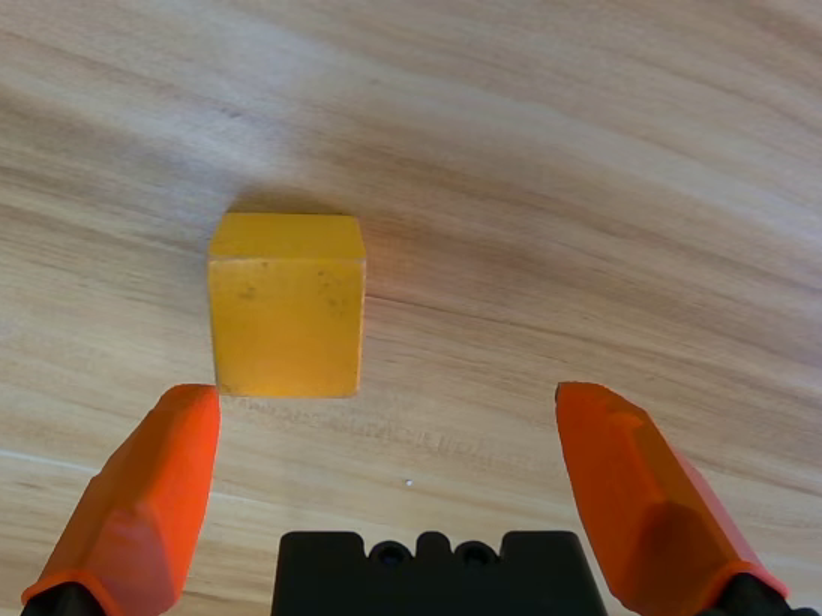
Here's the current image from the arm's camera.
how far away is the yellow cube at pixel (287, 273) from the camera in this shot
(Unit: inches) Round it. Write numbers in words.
Six inches
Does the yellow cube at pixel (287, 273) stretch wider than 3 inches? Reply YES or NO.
NO
